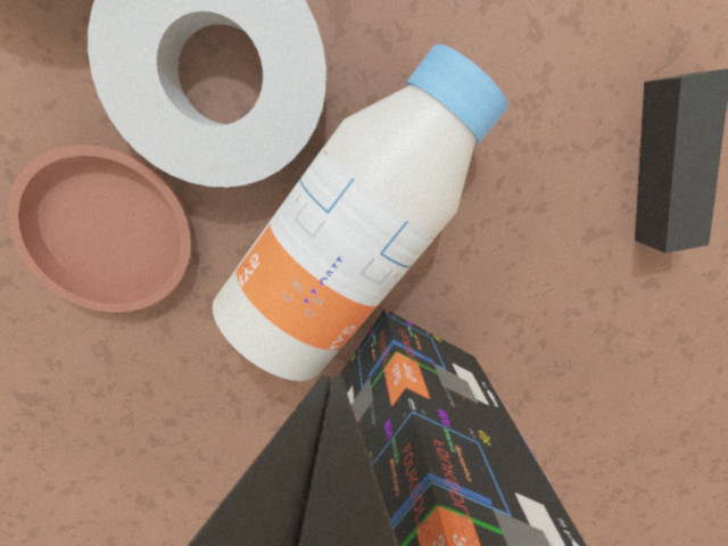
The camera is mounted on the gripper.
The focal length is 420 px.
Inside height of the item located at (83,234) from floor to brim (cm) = 0.8 centimetres
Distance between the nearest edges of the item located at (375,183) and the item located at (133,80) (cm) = 0.6 centimetres
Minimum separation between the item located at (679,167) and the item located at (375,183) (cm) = 6.3 centimetres
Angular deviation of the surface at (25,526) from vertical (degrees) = 90°
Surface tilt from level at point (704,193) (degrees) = 0°
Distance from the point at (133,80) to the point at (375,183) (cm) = 8.2 centimetres
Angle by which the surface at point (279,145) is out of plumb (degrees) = 90°
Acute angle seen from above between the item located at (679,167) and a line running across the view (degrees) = 80°
